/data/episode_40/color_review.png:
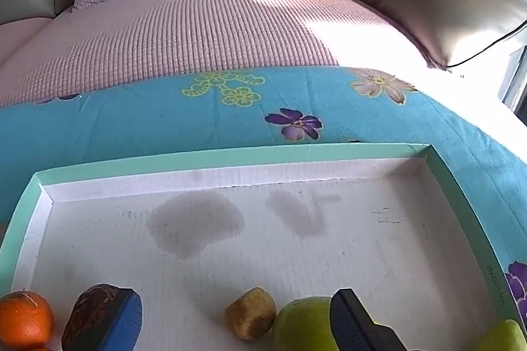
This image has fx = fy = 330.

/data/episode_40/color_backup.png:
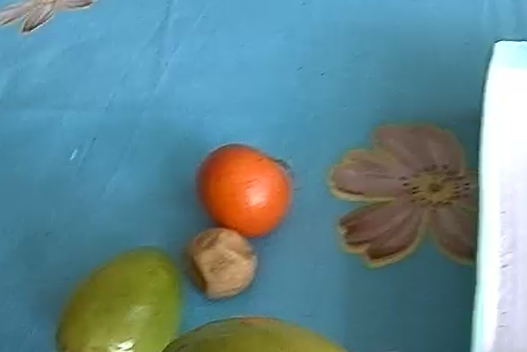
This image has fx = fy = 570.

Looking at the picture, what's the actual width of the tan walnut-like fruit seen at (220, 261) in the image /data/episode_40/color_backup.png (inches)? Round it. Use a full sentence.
The span of the tan walnut-like fruit seen at (220, 261) in the image /data/episode_40/color_backup.png from edge to edge is 1 inch.
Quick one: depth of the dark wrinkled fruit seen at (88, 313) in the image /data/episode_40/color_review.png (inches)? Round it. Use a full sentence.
The dark wrinkled fruit seen at (88, 313) in the image /data/episode_40/color_review.png is at a depth of 6 inches.
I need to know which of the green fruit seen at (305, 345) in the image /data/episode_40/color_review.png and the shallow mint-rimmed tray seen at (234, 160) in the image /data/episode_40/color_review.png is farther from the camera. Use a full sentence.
Of the green fruit seen at (305, 345) in the image /data/episode_40/color_review.png and the shallow mint-rimmed tray seen at (234, 160) in the image /data/episode_40/color_review.png, the one with the larger depth is the shallow mint-rimmed tray.
